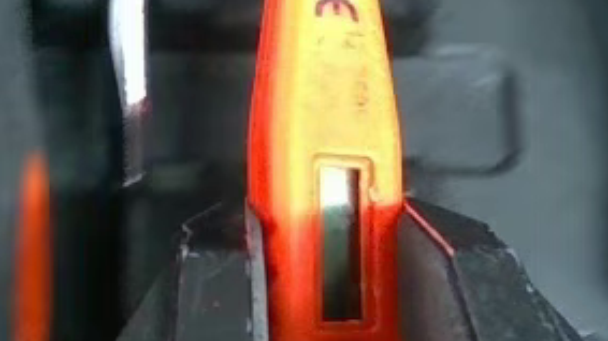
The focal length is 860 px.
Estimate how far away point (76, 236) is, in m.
0.107
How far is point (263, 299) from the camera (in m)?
0.077
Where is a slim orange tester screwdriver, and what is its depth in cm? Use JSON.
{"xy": [325, 179], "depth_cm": 9.0}
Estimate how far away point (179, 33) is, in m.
0.111
